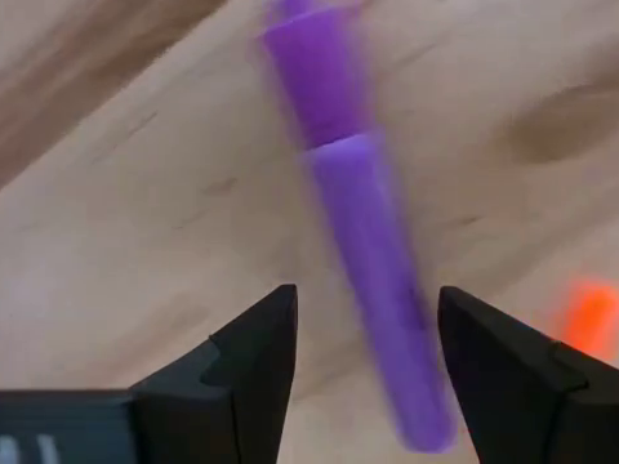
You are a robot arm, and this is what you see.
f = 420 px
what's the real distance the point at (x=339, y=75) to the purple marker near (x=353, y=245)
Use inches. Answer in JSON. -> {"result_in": 1.6}
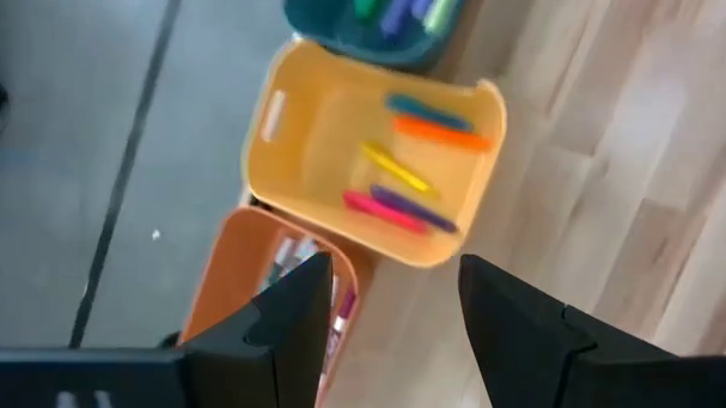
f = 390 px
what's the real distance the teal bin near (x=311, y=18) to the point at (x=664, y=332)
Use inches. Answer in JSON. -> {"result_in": 15.8}
